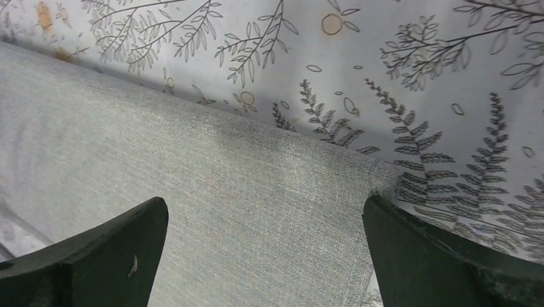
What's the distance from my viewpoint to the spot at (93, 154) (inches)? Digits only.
11.0

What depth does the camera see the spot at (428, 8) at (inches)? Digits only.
4.6

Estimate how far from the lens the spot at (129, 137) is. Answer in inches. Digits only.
9.6

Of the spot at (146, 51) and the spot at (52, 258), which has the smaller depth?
spot at (52, 258)

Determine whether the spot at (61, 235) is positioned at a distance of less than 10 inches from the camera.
nope

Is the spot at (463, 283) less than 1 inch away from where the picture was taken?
nope

